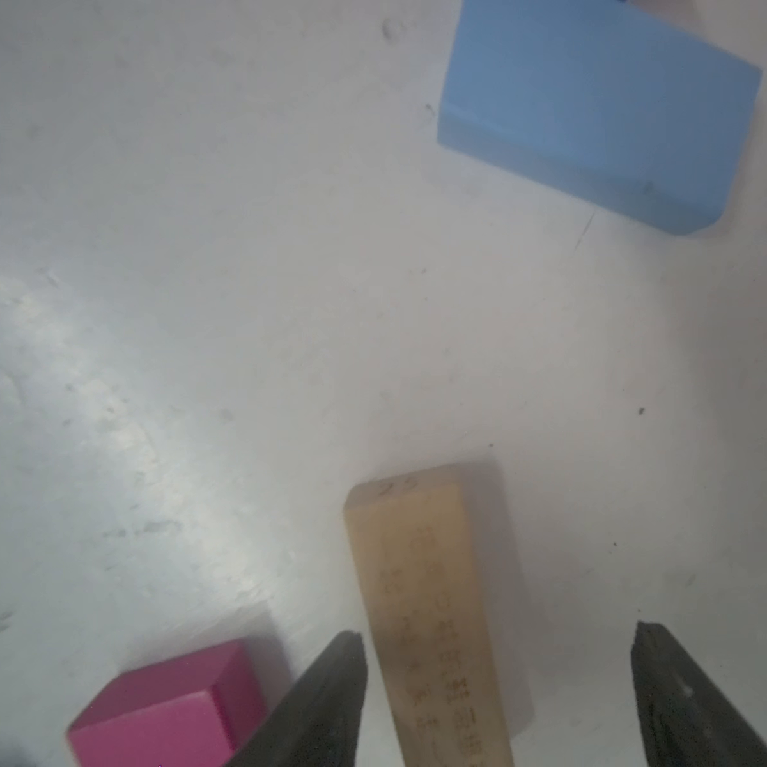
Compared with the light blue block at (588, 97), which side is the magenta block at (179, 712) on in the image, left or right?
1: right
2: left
2: left

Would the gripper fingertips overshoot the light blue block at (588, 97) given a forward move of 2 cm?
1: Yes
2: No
2: No

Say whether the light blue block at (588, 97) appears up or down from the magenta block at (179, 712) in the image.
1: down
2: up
2: up

